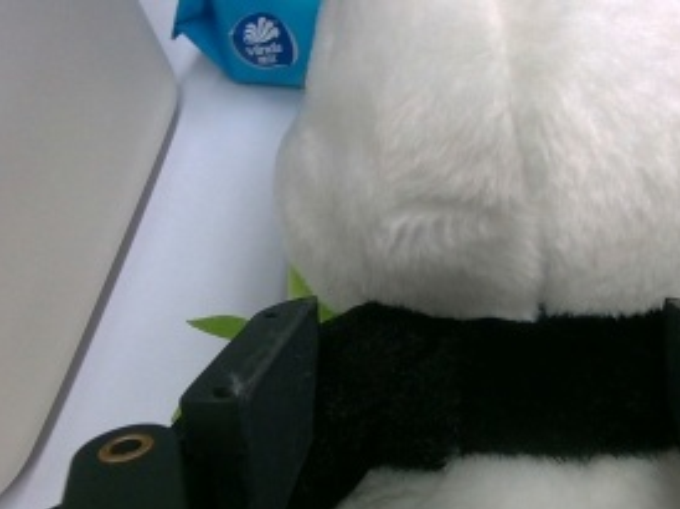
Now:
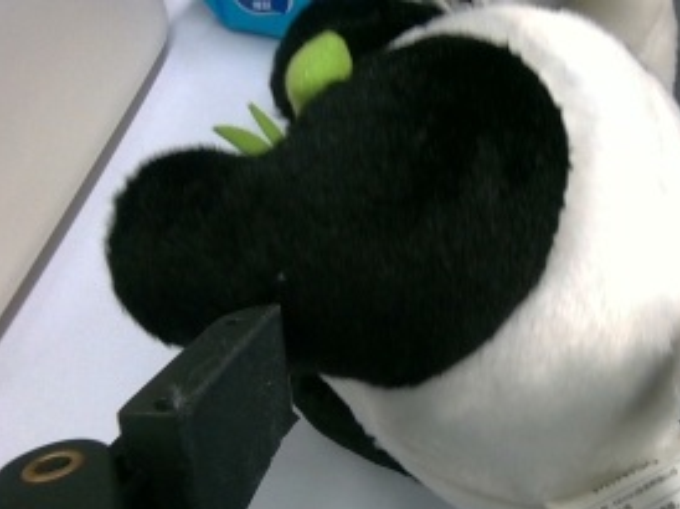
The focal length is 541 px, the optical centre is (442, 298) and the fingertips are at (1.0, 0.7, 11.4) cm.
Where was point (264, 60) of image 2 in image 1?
[275, 110]
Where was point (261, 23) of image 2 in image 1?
[270, 75]
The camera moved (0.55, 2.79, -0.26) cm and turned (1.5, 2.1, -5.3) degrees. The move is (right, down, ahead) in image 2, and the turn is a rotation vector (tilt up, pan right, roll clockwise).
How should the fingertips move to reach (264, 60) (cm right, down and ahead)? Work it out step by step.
Match in image 1: (275, 110)
Lens distortion: small
With the camera's turn undone = (275, 110) rotated by (-1.5, -2.1, 5.3) degrees = (272, 108)
Parallax in y = 108 - 60 = 48 px
Pixels from centre = 108 - 298 = -190 px
Depth = (focal length × move down - pixels from centre × move ahead) / parallax = (541 × 2.79 - (-190) × (-0.26)) / 48 = (1509.39 - 49.4) / 48 = 1459.99 / 48 = 30.4 cm
Right of the camera ≈ -10.1 cm
Down from the camera ≈ -13.5 cm
From the fingertips = (right, down, depth) - fingertips = (-10.1, -13.5, 30.4) - (1.0, 0.7, 11.4) = (-11.1, -14.2, 19.0) cm
Between the fingers? no
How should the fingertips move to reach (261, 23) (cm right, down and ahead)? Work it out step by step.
Match in image 1: (270, 75)
Lens distortion: small
With the camera's turn undone = (270, 75) rotated by (-1.5, -2.1, 5.3) degrees = (271, 73)
Parallax in y = 73 - 23 = 50 px
Pixels from centre = 73 - 298 = -225 px
Depth = (focal length × move down - pixels from centre × move ahead) / parallax = (541 × 2.79 - (-225) × (-0.26)) / 50 = (1509.39 - 58.5) / 50 = 1450.89 / 50 = 29.0 cm
Right of the camera ≈ -9.8 cm
Down from the camera ≈ -14.9 cm
From the fingertips = (right, down, depth) - fingertips = (-9.8, -14.9, 29.0) - (1.0, 0.7, 11.4) = (-10.8, -15.6, 17.6) cm
Between the fingers? no
